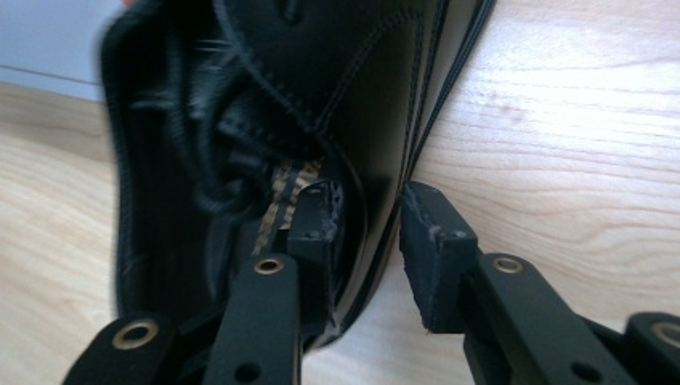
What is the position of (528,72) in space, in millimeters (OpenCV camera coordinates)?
(76, -48, 140)

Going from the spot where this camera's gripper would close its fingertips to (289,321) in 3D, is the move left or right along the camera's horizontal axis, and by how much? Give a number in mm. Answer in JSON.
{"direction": "left", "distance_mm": 17}

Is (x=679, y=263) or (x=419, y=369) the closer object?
(x=679, y=263)

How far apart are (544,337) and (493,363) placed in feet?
0.05

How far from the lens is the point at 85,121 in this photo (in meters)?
0.23

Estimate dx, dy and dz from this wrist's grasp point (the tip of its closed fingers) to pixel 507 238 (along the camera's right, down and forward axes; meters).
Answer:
(0.063, 0.013, 0.036)

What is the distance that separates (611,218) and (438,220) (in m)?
0.10

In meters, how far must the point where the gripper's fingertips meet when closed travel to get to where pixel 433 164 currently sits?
0.06

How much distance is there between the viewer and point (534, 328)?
0.05 meters

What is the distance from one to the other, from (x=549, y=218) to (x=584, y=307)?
3.8 centimetres

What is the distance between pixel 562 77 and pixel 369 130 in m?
0.10

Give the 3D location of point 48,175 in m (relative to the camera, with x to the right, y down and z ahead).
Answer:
(-0.209, -0.012, 0.249)

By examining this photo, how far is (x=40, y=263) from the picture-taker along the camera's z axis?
0.26m

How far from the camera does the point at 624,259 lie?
0.14 meters

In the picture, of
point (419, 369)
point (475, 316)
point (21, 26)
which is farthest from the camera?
point (21, 26)

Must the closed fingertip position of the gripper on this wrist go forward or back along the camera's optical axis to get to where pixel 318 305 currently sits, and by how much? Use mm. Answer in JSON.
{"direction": "back", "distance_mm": 34}

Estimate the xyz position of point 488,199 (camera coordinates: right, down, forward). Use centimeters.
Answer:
(6.4, 0.3, 15.0)

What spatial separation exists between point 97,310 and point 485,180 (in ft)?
0.88

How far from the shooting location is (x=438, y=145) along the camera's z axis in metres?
0.15

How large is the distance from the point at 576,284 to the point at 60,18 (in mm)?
319

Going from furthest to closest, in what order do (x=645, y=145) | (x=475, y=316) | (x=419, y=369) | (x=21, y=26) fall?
(x=21, y=26) → (x=419, y=369) → (x=645, y=145) → (x=475, y=316)

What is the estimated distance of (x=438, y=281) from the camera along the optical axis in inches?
3.02

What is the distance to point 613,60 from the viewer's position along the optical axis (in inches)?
5.09

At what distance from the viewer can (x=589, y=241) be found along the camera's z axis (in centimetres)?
13.8

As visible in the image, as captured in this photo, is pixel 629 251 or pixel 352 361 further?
pixel 352 361

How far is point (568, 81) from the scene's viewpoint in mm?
135

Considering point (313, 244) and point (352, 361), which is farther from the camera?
point (352, 361)
